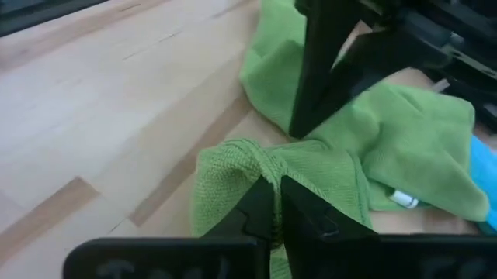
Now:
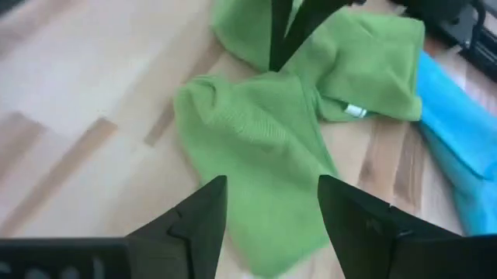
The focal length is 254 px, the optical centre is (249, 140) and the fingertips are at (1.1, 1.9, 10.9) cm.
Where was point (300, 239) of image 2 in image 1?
out of view
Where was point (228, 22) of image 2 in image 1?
[259, 76]
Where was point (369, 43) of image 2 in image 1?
[417, 119]
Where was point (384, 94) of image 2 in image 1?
[441, 183]
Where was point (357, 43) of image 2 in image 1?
[404, 117]
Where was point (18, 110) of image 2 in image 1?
out of view
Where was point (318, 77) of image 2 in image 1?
[358, 152]
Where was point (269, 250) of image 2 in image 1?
out of view
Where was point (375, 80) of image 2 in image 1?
[431, 165]
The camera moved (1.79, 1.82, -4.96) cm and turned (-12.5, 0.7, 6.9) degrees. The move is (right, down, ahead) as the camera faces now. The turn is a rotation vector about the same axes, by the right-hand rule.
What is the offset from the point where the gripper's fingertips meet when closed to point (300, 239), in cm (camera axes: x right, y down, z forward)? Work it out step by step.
Match in image 1: out of view, so can't triangulate
Estimated depth ≈ 19.8 cm
Right of the camera = (x - centre x) · depth / focal length = (300 - 249) · 19.8 / 254 = 4.0 cm
Down from the camera = (y - centre y) · depth / focal length = (239 - 140) · 19.8 / 254 = 7.7 cm
From the fingertips = (right, down, depth) - fingertips = (4.0, 7.7, 19.8) - (1.1, 1.9, 10.9) = (2.9, 5.8, 8.9) cm
If I closed now, would that point be between the fingertips? no
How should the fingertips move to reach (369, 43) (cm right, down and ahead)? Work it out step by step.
Match in image 1: (417, 119)
Lens distortion: small
Corrected for the turn = (417, 119) rotated by (12.5, -0.7, -6.9) degrees = (414, 41)
Shift in x = 414 - 369 = 45 px
Pixels from centre = 414 - 249 = 165 px
Depth = (focal length · move right - pixels from centre · move ahead) / shift = (254 · 1.79 - 165 · (-4.96)) / 45 = (454.66 - (-818.4)) / 45 = 1273.06 / 45 = 28.3 cm
Right of the camera ≈ 13.5 cm
Down from the camera ≈ -11.0 cm
From the fingertips = (right, down, depth) - fingertips = (13.5, -11.0, 28.3) - (1.1, 1.9, 10.9) = (12.4, -12.9, 17.4) cm
If I closed now, would that point be between the fingertips? no
